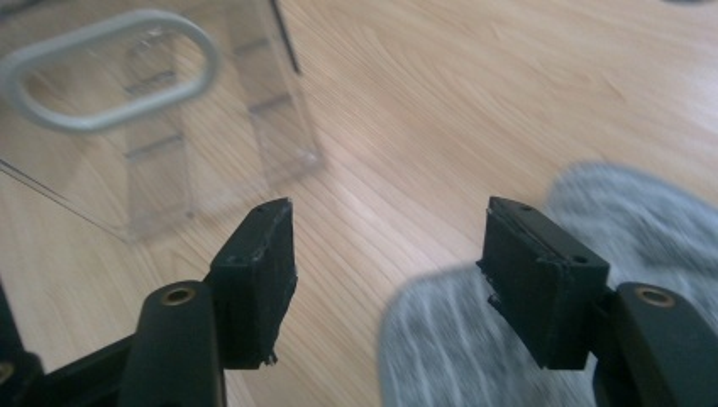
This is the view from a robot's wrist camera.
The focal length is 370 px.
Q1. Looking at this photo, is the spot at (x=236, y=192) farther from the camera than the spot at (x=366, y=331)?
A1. Yes

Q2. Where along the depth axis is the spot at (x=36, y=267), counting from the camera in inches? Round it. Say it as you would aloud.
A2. Ten inches

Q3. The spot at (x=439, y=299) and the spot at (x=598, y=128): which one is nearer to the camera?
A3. The spot at (x=439, y=299)

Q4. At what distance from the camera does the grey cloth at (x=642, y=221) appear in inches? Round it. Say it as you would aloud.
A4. Eight inches

